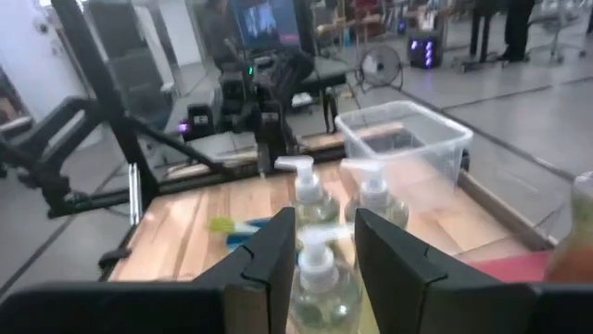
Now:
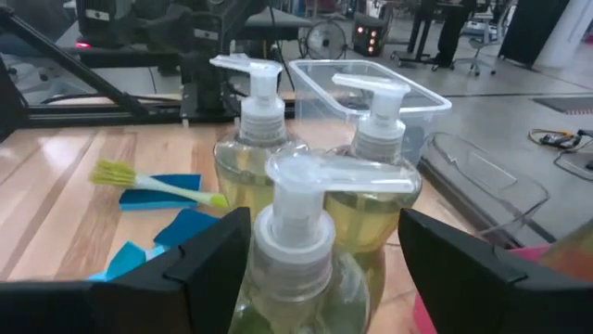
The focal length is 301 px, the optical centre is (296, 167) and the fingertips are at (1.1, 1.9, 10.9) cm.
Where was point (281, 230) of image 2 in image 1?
[310, 259]
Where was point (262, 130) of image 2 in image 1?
[309, 196]
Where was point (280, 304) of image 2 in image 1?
[314, 294]
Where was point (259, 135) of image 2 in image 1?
[308, 198]
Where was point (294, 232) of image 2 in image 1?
[315, 259]
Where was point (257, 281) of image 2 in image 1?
[303, 285]
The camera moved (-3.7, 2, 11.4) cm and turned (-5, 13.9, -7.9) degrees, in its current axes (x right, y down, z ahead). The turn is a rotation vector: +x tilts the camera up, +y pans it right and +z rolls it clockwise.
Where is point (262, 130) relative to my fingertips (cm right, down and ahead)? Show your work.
Same point in image 1: (309, 196)
Lens distortion: small
With the camera's turn undone = (309, 196) rotated by (5, -13.9, 7.9) degrees = (233, 166)
Parallax in y = 166 - 130 = 36 px
Pixels from centre = 166 - 167 = -1 px
Depth = (focal length × move down - pixels from centre × move ahead) / parallax = (301 × 2 - (-1) × 11.4) / 36 = (602 - (-11.4)) / 36 = 613.4 / 36 = 17.0 cm
Right of the camera = (x - centre x) × depth / focal length = (262 - 296) × 17.0 / 301 = -1.9 cm
Down from the camera = (y - centre y) × depth / focal length = (130 - 167) × 17.0 / 301 = -2.1 cm
Offset = (right, down, depth) - fingertips = (-1.9, -2.1, 17.0) - (1.1, 1.9, 10.9) = (-3.0, -4.0, 6.1) cm
Is that point where the fingertips would close? no
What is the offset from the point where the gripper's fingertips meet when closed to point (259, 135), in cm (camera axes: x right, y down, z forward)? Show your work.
Same point in image 1: (308, 198)
Lens distortion: small
With the camera's turn undone = (308, 198) rotated by (5, -13.9, 7.9) degrees = (232, 168)
Parallax in y = 168 - 135 = 33 px
Pixels from centre = 168 - 167 = 1 px
Depth = (focal length × move down - pixels from centre × move ahead) / parallax = (301 × 2 - 1 × 11.4) / 33 = (602 - 11.4) / 33 = 590.6 / 33 = 17.9 cm
Right of the camera = (x - centre x) × depth / focal length = (259 - 296) × 17.9 / 301 = -2.2 cm
Down from the camera = (y - centre y) × depth / focal length = (135 - 167) × 17.9 / 301 = -1.9 cm
Offset = (right, down, depth) - fingertips = (-2.2, -1.9, 17.9) - (1.1, 1.9, 10.9) = (-3.3, -3.8, 7.0) cm
Is that point where the fingertips would close? no
